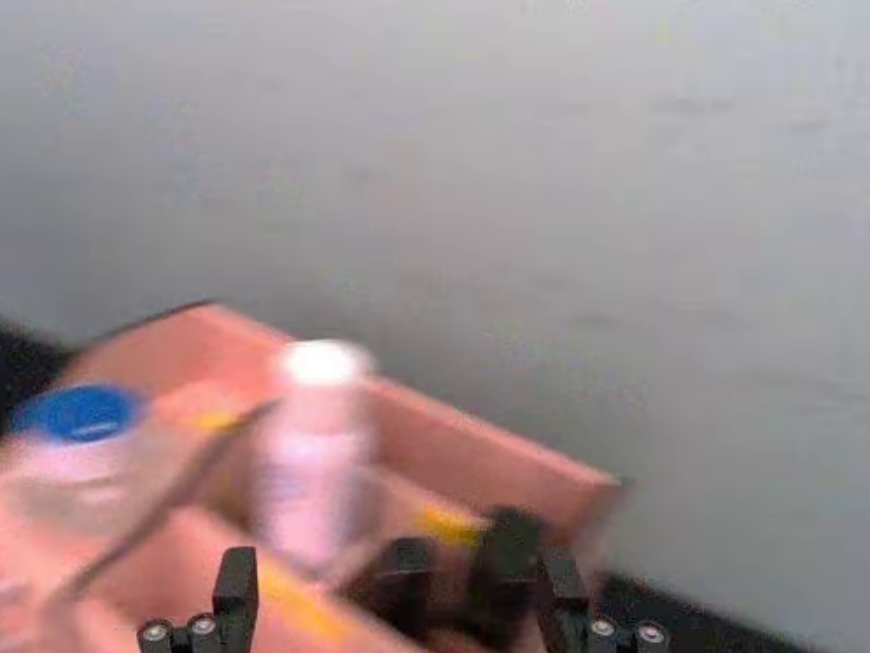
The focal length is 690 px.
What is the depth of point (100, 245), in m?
0.585
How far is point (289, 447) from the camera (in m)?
0.278
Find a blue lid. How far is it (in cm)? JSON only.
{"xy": [86, 412], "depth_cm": 30.3}
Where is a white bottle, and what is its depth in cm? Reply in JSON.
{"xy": [317, 438], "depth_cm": 27.5}
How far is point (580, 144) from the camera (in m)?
0.364
